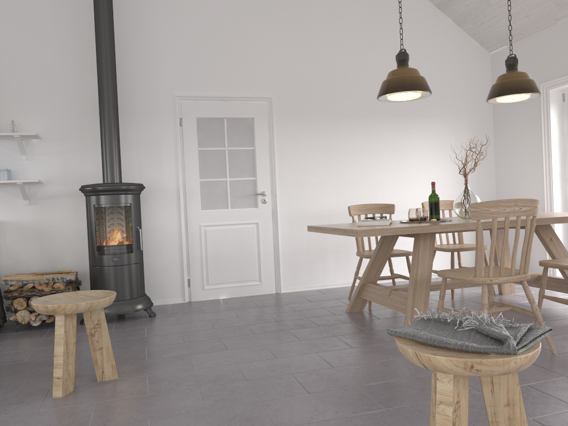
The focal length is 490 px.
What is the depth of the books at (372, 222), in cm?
366.8
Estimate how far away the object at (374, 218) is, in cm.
366.6
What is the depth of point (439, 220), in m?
3.76
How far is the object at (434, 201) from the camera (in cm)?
377.1
